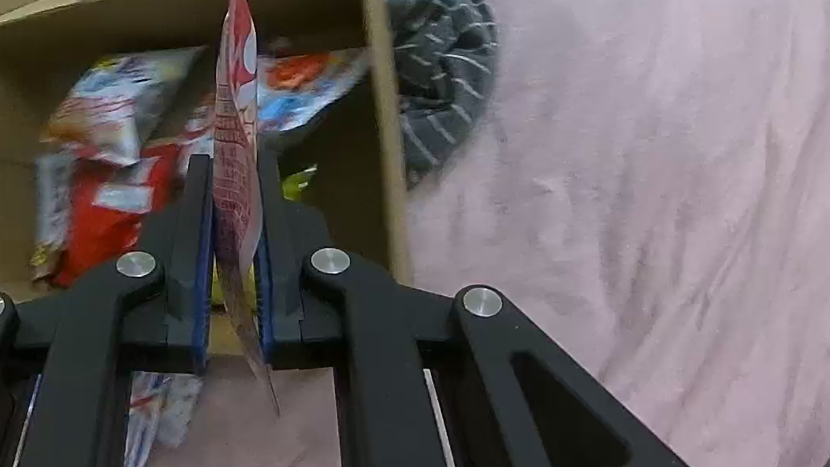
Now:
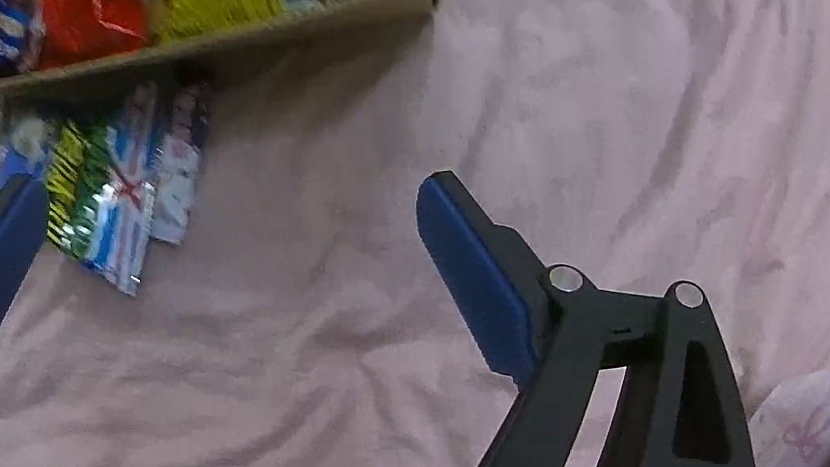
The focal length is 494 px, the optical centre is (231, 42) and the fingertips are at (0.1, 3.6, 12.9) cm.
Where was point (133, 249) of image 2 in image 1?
[141, 447]
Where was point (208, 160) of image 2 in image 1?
[207, 387]
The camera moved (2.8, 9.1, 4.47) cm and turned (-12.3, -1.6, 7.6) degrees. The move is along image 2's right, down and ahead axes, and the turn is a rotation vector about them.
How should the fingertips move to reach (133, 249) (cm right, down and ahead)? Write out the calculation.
Match in image 1: (141, 447)
Lens distortion: large, but it mostly cancels out here
With the camera's turn undone = (141, 447) rotated by (12.3, 1.6, -7.6) degrees = (207, 299)
Shift in x = 207 - 133 = 74 px
Pixels from centre = 207 - 231 = -24 px
Depth = (focal length * move right - pixels from centre * move ahead) / shift = (494 * 2.8 - (-24) * 4.47) / 74 = (1383.2 - (-107.28)) / 74 = 1490.48 / 74 = 20.1 cm
Right of the camera ~ -4.3 cm
Down from the camera ~ 9.1 cm
From the fingertips = (right, down, depth) - fingertips = (-4.3, 9.1, 20.1) - (0.1, 3.6, 12.9) = (-4.4, 5.5, 7.2) cm
Would the fingertips close on that exact spot? no
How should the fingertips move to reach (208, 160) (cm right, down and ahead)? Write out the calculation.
Match in image 1: (207, 387)
Lens distortion: too large to triangulate
Depth by eye ~ 23.6 cm
Right of the camera ~ -1.1 cm
Down from the camera ~ 5.8 cm
From the fingertips = (right, down, depth) - fingertips = (-1.1, 5.8, 23.6) - (0.1, 3.6, 12.9) = (-1.2, 2.2, 10.7) cm
Would the fingertips close on that exact spot? no
